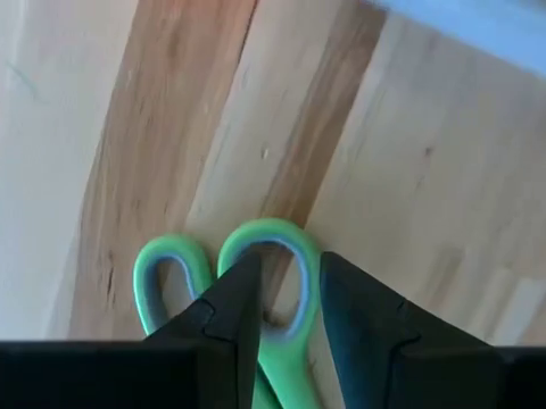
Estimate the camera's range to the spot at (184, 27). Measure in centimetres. approx. 13.2cm
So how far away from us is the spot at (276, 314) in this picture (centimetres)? approx. 13.9cm
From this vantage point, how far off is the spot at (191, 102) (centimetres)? approx. 13.5cm
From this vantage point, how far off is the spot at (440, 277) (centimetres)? approx. 13.4cm
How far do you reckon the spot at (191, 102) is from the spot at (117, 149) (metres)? approx. 0.034m
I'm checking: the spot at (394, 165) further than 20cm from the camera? nope
